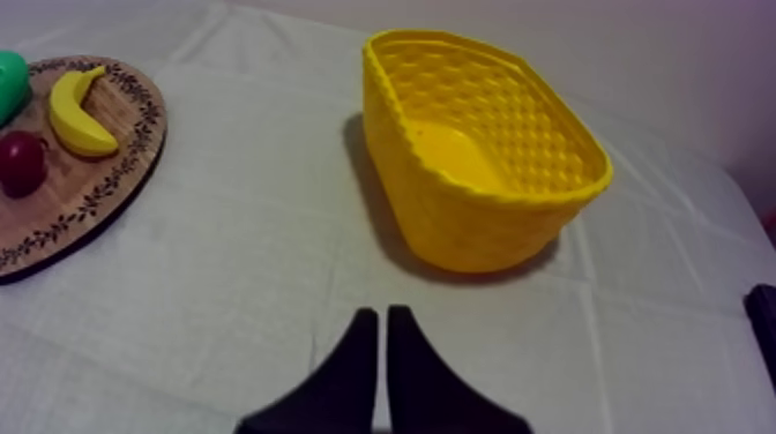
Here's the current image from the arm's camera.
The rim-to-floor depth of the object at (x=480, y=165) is 10.1cm.
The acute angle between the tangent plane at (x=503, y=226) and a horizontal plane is 84 deg.
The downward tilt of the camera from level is 45 deg.
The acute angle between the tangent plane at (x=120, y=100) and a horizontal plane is 9 deg.
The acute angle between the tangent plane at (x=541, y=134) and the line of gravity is 10 deg.
